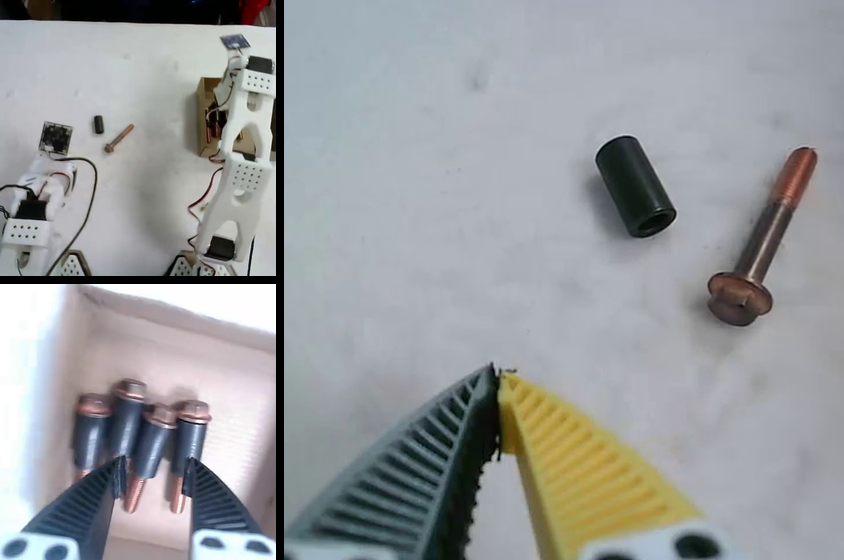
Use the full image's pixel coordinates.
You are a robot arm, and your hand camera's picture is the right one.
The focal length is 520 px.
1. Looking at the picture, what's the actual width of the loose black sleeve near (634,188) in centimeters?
1.8 centimeters.
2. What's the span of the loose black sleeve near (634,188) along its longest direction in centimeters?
3.8 centimeters.
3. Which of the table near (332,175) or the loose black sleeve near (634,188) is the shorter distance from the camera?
The loose black sleeve.
